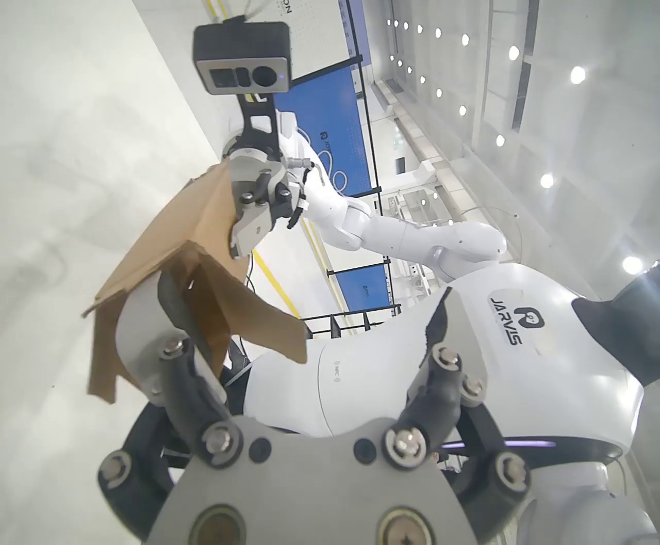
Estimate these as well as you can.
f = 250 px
[request] Does pixel (340, 390) lie farther from the camera than pixel (471, 302)? True or false?
[reply] True
[request] Camera-to-pixel (384, 96) range in inches? Answer in a sentence.
[reply] Relative to the camera, pixel (384, 96) sits at a depth of 232.0 inches.
[request] From where this photo was taken, how far away is pixel (230, 489) in inches? Answer in a sentence.
[reply] Along the camera's viewing axis, pixel (230, 489) is 2.0 inches out.
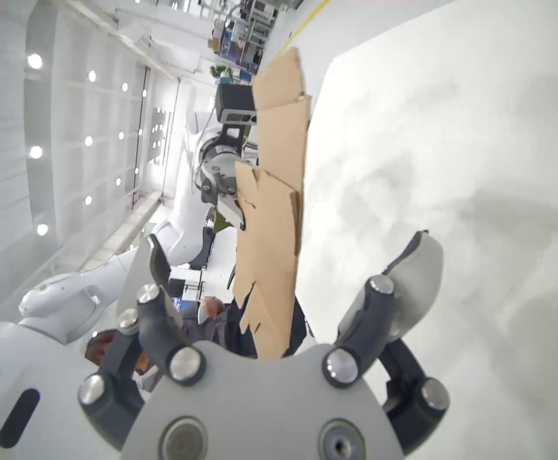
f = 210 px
[request] Does pixel (388, 413) lie farther from the camera than pixel (416, 218)? True or false?
[reply] False
[request] Camera-to-pixel (74, 259) range in inches? Answer in a sentence.
[reply] Relative to the camera, pixel (74, 259) sits at a depth of 182.5 inches.
[request] From where this photo was taken, how far away is pixel (93, 174) in inches? Answer in a sentence.
[reply] Along the camera's viewing axis, pixel (93, 174) is 193.6 inches out.
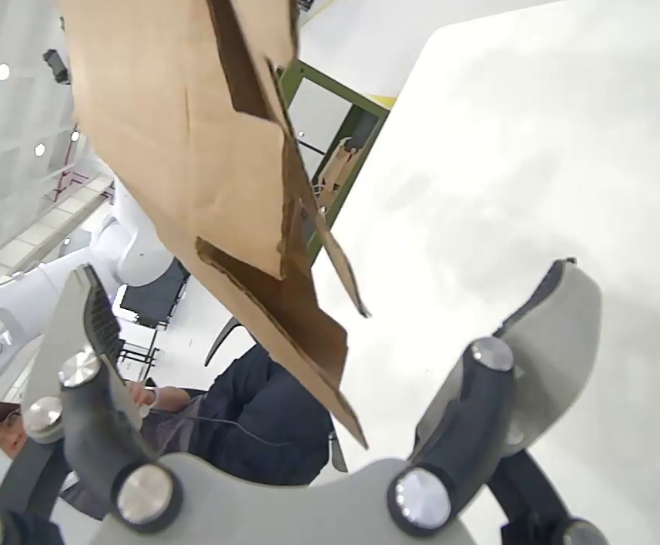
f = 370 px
[request] Does pixel (480, 169) lie farther from the camera than pixel (76, 434)? True or false?
[reply] True
[request] Camera-to-pixel (80, 422) range in inches? Answer in a sentence.
[reply] Relative to the camera, pixel (80, 422) sits at a depth of 2.6 inches.
[request] From where this photo was taken, how far away is pixel (75, 377) in inches? Answer in a sentence.
[reply] Along the camera's viewing axis, pixel (75, 377) is 2.8 inches out.
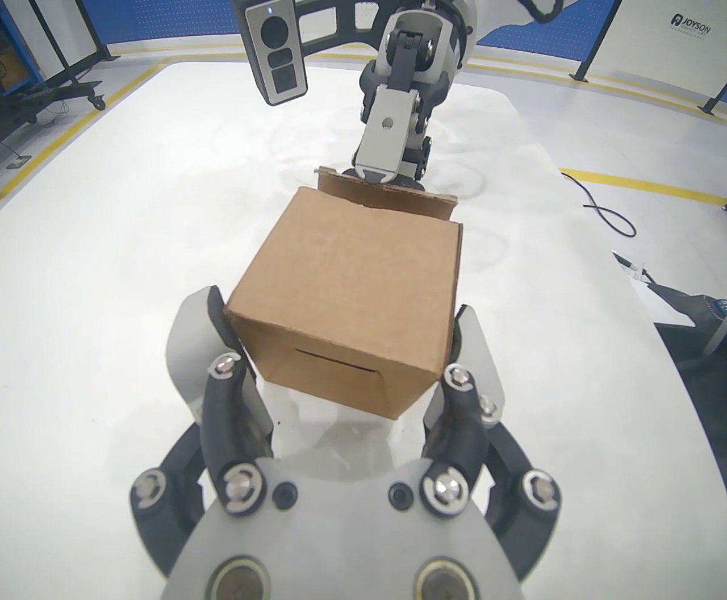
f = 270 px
[request] Does pixel (69, 131) lie farther from the camera than pixel (464, 438)? True or false?
[reply] True
[request] Camera-to-pixel (310, 336) range in inches? Answer in a sentence.
[reply] Relative to the camera, pixel (310, 336) sits at a depth of 3.5 inches.
[request] From where this photo was taken, how far away is pixel (592, 176) in inches? Answer in a sentence.
[reply] Along the camera's viewing axis, pixel (592, 176) is 54.4 inches out.
